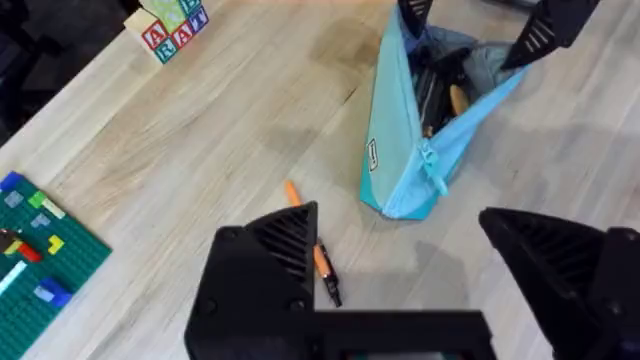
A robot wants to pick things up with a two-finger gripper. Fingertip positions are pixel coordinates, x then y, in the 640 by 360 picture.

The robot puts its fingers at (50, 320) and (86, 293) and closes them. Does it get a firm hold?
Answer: No

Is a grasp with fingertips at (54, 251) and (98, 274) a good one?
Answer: No

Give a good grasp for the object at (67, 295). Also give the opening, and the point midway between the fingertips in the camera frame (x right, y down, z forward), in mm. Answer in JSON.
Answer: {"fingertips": [[44, 306], [72, 278]], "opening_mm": 37, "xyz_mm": [-275, 115, 388]}

